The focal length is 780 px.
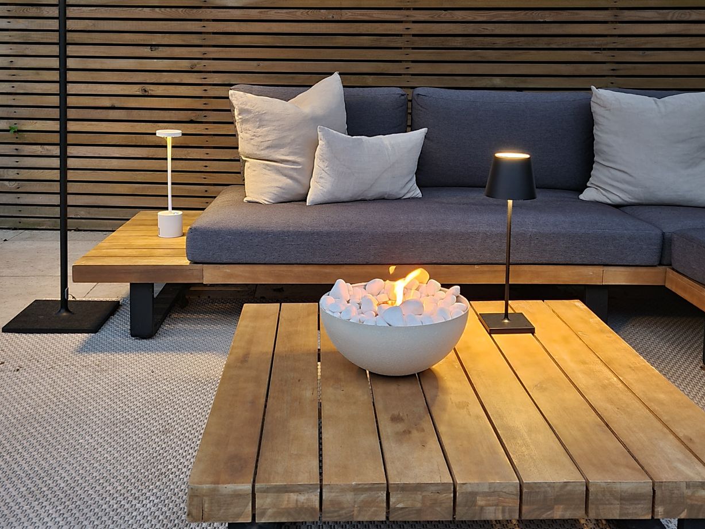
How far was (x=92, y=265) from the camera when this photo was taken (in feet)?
9.41

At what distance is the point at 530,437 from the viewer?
1461mm

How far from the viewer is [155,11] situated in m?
4.56

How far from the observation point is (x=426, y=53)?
4583mm

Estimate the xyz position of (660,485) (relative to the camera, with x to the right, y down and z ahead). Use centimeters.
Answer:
(52, 37, 132)

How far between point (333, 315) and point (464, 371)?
1.13 ft

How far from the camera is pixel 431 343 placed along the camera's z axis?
165 cm

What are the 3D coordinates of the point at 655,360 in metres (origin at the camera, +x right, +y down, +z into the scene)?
(1.08, 0.34, 2.80)

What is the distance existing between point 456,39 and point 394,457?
361 cm

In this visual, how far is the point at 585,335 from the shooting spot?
6.78 feet

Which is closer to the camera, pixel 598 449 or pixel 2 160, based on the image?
pixel 598 449

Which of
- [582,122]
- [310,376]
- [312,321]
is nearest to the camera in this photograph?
[310,376]

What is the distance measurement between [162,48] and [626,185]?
2784 mm

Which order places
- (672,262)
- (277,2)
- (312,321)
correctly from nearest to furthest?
(312,321), (672,262), (277,2)

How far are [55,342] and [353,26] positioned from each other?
2.57 metres

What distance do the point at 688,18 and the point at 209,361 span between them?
3448 mm

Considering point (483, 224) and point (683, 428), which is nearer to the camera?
point (683, 428)

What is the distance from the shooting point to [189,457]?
207 cm

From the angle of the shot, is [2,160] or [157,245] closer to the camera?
[157,245]

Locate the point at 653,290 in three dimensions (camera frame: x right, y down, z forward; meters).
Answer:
(1.42, 0.12, 3.69)

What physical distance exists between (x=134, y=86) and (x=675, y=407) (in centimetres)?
388

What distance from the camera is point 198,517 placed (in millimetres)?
1299

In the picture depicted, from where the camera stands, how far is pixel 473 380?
1.74 metres
